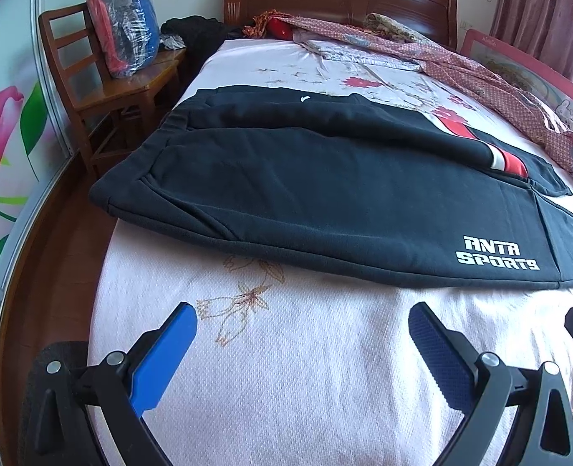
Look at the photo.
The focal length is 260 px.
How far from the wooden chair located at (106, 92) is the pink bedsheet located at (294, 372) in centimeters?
about 101.6 cm

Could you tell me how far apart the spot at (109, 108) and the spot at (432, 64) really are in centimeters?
about 122.9 cm

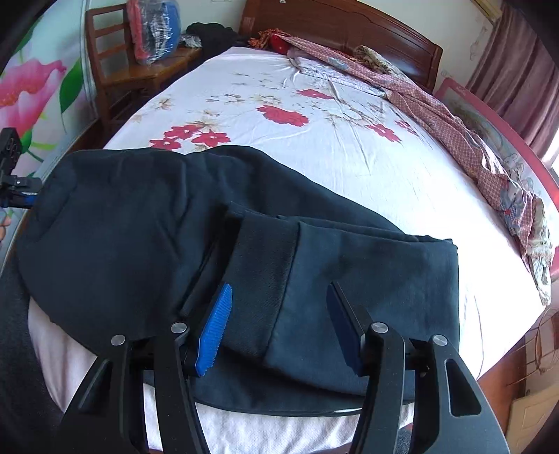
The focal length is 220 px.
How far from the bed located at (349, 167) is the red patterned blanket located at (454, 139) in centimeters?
about 69.8 cm

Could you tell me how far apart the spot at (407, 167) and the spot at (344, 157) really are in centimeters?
about 18.3 cm

